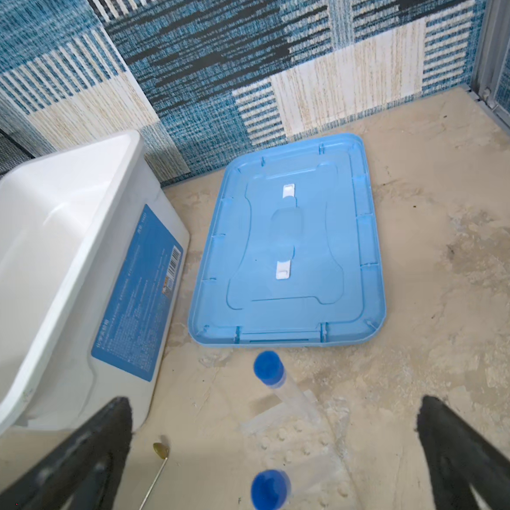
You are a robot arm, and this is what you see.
How far forward is the blue cap at (269,487), measured from the fingertips along where the gripper points? 1.6 centimeters
to point at the blue cap at (269,487) how must the gripper move in left right and up down left by 0.2 centimeters, down by 6.9 centimeters
